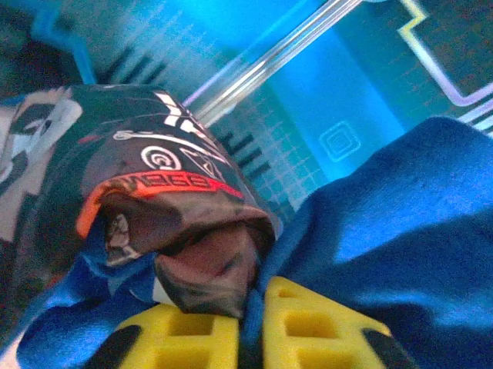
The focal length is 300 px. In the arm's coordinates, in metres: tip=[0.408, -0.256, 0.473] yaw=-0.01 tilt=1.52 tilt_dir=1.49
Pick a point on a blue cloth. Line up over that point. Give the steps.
Blue cloth: at (393, 241)
Spot straight below the gripper: (250, 294)
Error right in the picture ≈ 0.021 m
Error up in the picture ≈ 0.012 m
Picture right, in the arm's axes = (cos(yaw), sin(yaw)) = (cos(-0.01), sin(-0.01)) = (1.000, -0.010)
Picture up, in the arm's axes = (-sin(yaw), cos(yaw)) = (0.010, 1.000)
Move = error right * picture right + error up * picture up = 0.021 * (1.000, -0.010) + 0.012 * (0.010, 1.000) = (0.021, 0.012) m
Target = tip + move = (0.408, -0.256) + (0.021, 0.012) = (0.429, -0.244) m
Distance to move = sqrt(0.021^2 + 0.012^2) = 0.024 m
Already lined up (within 0.02 m)? 0.024 >= 0.02, so no
